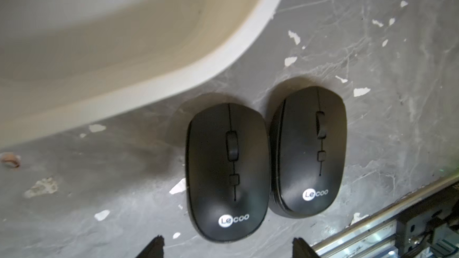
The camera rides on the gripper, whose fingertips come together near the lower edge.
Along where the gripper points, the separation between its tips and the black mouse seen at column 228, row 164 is 29 millimeters.
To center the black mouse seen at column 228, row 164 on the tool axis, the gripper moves 2 millimeters right and 32 millimeters up.
